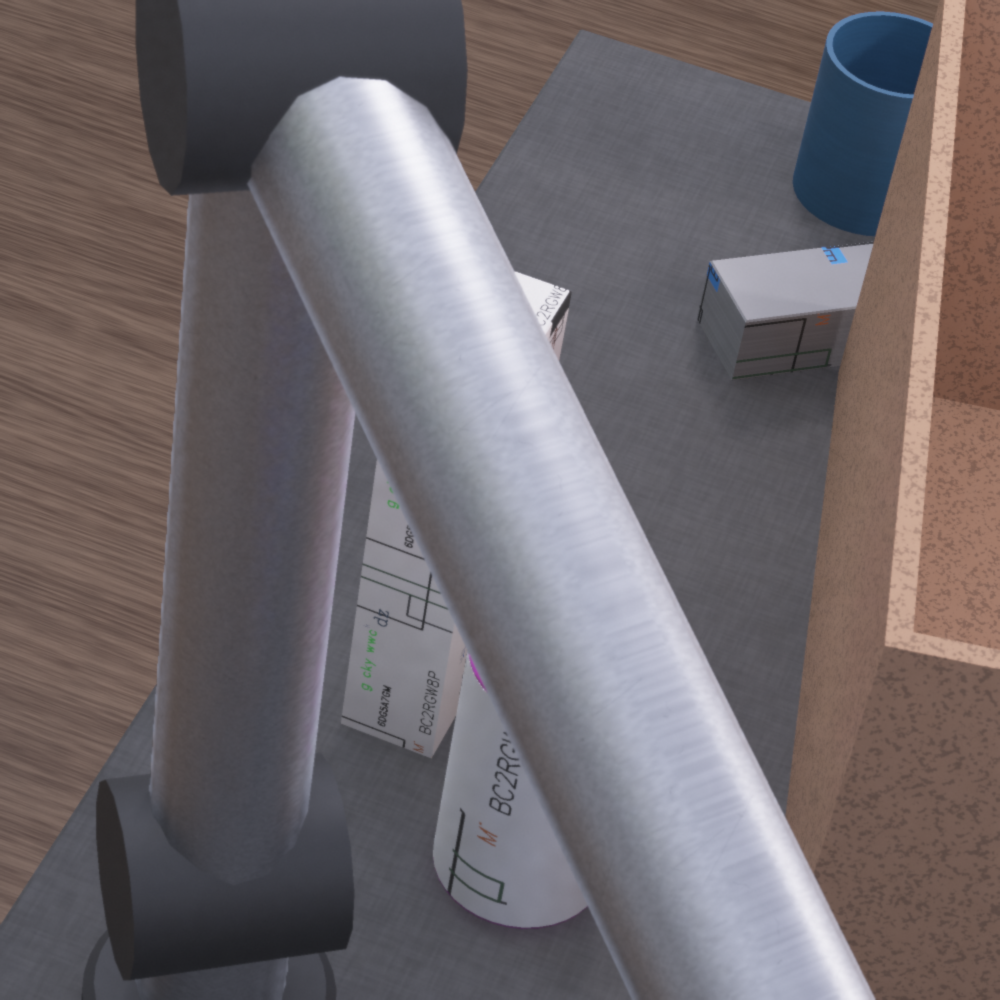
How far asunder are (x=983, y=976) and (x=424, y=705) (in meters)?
0.247

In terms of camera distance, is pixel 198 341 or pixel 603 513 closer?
pixel 603 513

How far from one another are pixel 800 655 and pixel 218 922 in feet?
1.186

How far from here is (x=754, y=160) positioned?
151.3cm

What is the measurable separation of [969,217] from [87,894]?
491mm

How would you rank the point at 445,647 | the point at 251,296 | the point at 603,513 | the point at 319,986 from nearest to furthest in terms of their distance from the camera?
the point at 603,513 → the point at 251,296 → the point at 319,986 → the point at 445,647

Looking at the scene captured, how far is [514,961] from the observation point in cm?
112.7

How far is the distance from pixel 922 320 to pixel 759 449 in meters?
0.278

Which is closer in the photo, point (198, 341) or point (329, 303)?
point (329, 303)

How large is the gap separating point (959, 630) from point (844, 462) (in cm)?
9.0

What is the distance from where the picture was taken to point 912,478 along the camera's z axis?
3.344 ft

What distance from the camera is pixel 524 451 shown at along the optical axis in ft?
2.422

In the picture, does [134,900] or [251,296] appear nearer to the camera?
[251,296]

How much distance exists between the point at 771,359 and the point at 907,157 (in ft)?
0.504

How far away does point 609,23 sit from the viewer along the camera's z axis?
2682 mm

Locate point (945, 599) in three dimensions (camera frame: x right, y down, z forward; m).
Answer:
(0.191, 0.043, 1.295)

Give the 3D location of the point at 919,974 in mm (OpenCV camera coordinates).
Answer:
(148, 167, 1063)

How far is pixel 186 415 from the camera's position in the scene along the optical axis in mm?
865

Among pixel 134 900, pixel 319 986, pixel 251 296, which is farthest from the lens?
pixel 319 986

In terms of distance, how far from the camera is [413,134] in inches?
30.26

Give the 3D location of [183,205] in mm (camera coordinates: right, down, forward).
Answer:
(-253, -236, 2417)

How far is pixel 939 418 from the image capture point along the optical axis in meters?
1.382

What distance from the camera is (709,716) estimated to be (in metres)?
0.726
